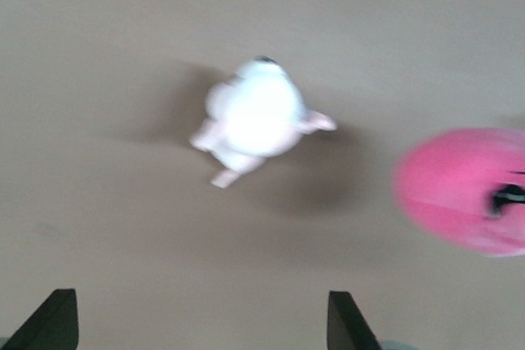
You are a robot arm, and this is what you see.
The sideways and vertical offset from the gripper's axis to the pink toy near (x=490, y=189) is 26.4cm right and 0.7cm up.
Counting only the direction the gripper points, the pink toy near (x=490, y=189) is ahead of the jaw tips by 24.7cm.
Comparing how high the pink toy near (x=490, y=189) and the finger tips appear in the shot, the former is higher.
